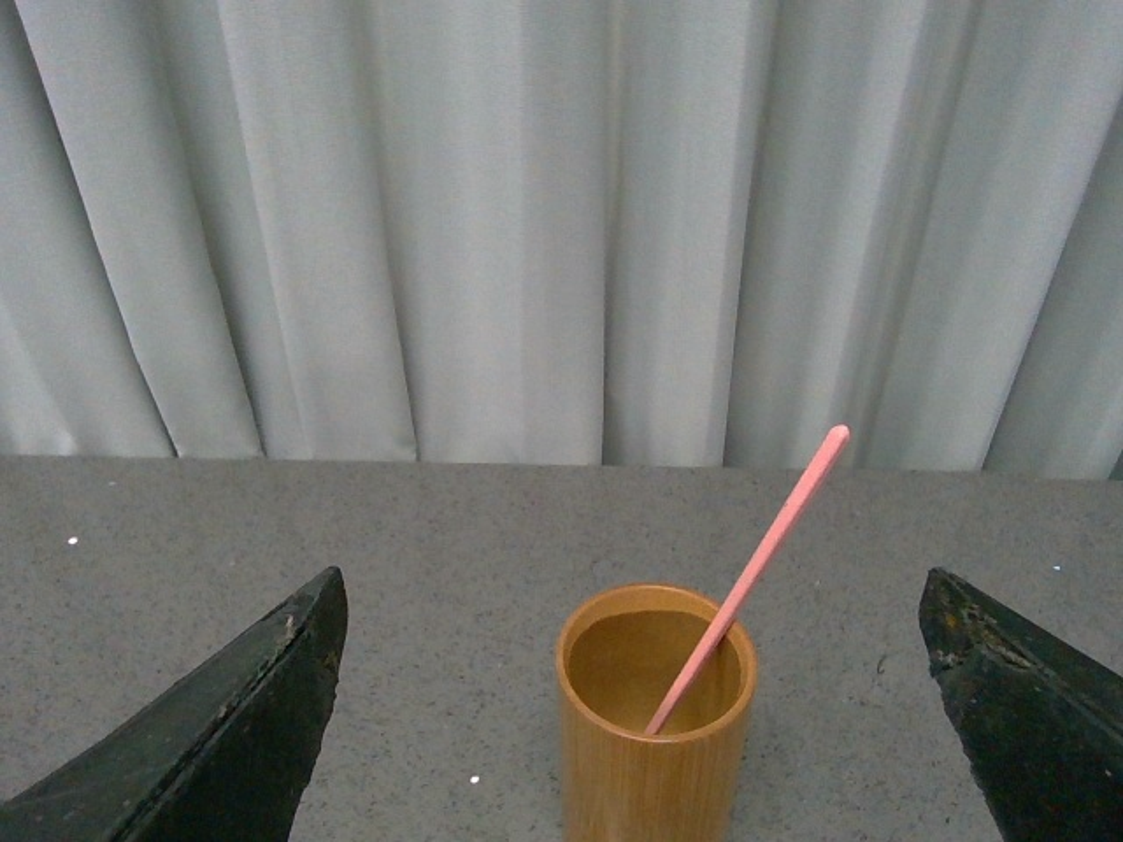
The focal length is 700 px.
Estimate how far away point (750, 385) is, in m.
0.64
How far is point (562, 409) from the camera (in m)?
0.61
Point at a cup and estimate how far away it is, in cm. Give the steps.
Location: (634, 788)
Edge pixels: (560, 713), (748, 713)
Size in the image = 748 − 560 = 188 px
True size ≈ 7.3 cm
Depth = focal length × true size / size in the image = 700 × 7.3 / 188 = 27.2 cm
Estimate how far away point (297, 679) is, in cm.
8.3
